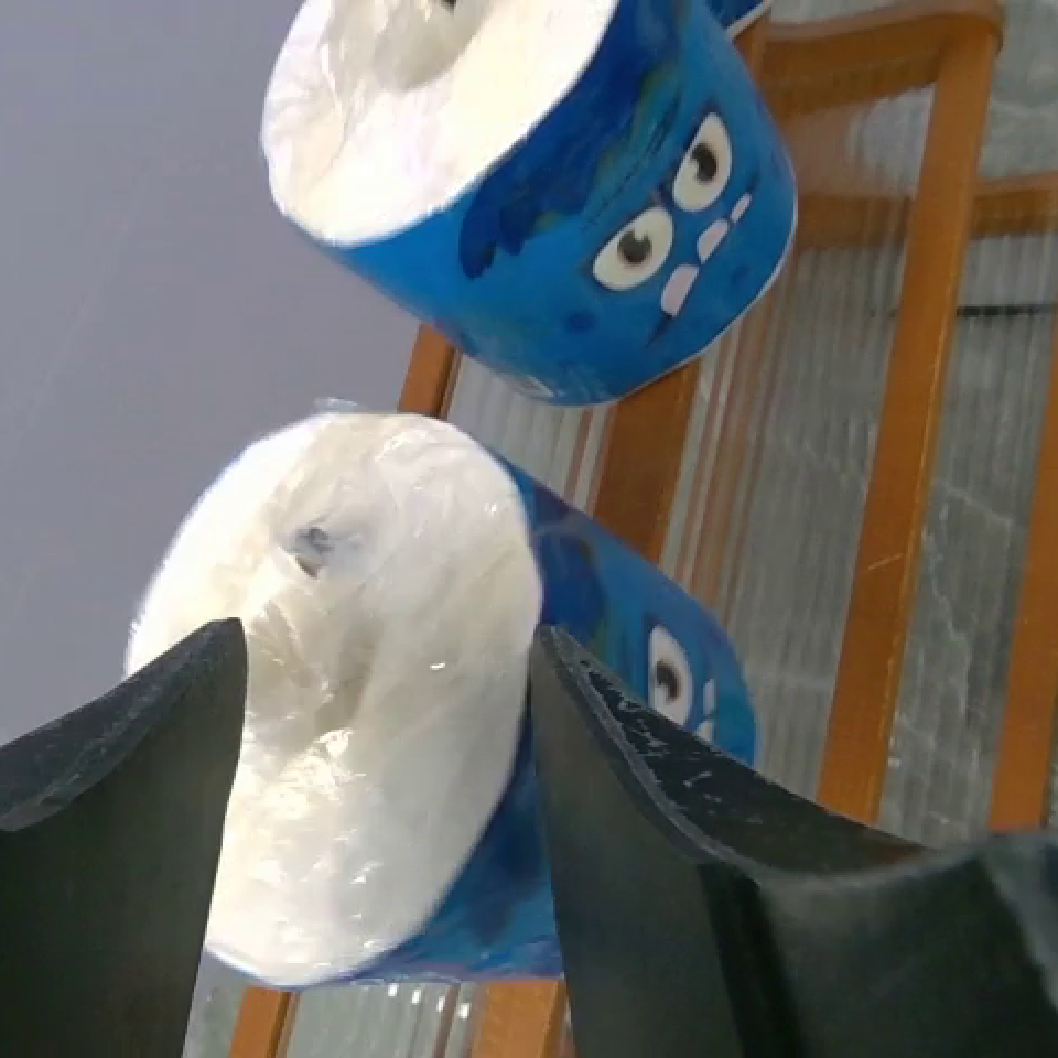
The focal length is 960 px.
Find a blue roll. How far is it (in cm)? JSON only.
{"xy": [527, 164], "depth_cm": 19.8}
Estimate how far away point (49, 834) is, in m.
0.071
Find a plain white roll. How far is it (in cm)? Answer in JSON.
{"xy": [353, 541], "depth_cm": 18.0}
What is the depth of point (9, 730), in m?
0.506
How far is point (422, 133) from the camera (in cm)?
21.1
